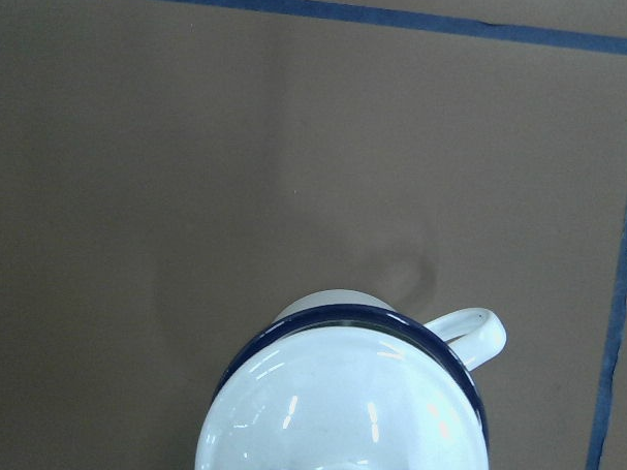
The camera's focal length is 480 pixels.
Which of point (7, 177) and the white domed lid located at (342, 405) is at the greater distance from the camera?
point (7, 177)
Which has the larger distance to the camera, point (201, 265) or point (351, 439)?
point (201, 265)
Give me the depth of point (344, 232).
~28.5 centimetres
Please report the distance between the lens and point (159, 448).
~28.9 centimetres
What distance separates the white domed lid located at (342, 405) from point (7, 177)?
~25.6 centimetres
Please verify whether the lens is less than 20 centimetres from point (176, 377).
no
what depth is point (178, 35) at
~28.5 centimetres
